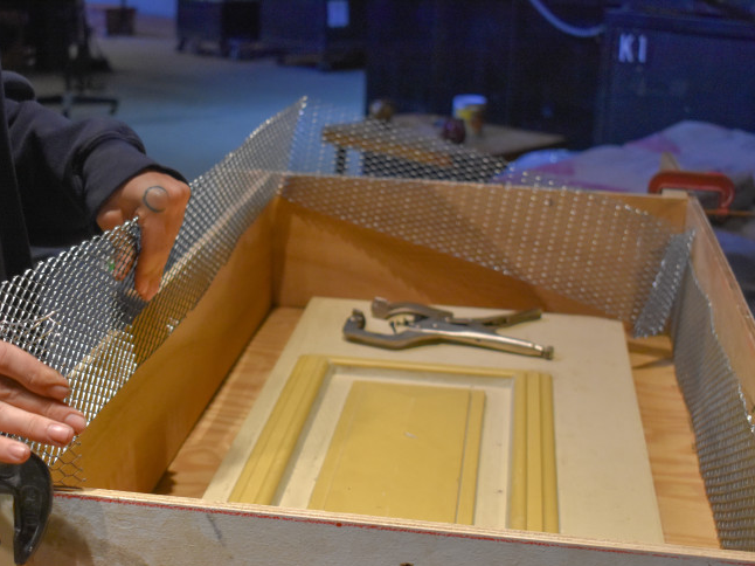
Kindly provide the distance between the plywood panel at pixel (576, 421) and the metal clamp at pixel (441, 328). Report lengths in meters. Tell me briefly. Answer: Close to 0.24 m.
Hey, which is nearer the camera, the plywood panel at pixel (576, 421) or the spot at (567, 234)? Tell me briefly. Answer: the plywood panel at pixel (576, 421)
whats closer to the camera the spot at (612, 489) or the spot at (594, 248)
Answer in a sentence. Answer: The spot at (612, 489) is nearer.
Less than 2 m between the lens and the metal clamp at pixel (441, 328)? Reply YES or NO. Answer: YES
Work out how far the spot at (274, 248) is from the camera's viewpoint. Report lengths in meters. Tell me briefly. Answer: 1.88 m.
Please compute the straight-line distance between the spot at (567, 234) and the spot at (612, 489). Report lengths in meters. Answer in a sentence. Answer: They're about 0.48 m apart.
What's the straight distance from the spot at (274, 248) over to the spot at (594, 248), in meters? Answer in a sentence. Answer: The distance is about 0.42 m.
